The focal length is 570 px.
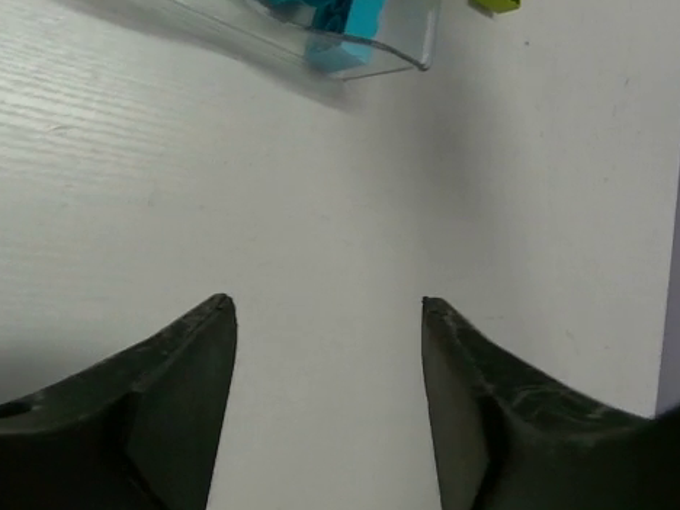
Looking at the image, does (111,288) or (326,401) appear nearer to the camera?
(111,288)

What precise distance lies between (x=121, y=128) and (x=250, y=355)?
133 mm

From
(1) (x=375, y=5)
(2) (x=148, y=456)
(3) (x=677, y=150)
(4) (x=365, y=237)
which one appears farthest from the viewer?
(3) (x=677, y=150)

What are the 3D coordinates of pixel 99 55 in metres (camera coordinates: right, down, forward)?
(-0.106, -0.087, 0.249)

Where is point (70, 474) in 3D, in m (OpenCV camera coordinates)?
(-0.030, 0.024, 0.063)

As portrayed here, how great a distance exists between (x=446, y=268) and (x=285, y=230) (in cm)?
14.4

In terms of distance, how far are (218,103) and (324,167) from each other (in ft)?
0.244

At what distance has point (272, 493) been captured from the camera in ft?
1.072

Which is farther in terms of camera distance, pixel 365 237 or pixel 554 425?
pixel 365 237

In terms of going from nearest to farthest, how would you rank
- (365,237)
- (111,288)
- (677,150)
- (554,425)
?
(554,425) → (111,288) → (365,237) → (677,150)

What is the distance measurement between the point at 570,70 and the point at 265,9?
32.4 cm

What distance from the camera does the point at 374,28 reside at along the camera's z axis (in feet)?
1.000

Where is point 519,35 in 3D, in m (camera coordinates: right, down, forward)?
(0.144, -0.176, 0.451)

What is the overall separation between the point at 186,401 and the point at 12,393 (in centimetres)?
17.2

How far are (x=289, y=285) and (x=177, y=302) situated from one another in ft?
0.220

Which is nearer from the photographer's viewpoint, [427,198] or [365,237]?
[365,237]

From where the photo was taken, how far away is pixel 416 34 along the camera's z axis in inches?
11.73

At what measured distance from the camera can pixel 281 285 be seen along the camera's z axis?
0.320m

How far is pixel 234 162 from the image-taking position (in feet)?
0.971

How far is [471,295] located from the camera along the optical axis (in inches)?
17.03

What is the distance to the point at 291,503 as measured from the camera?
1.102ft

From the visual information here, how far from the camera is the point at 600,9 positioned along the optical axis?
53.3cm

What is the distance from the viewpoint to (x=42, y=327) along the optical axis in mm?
243
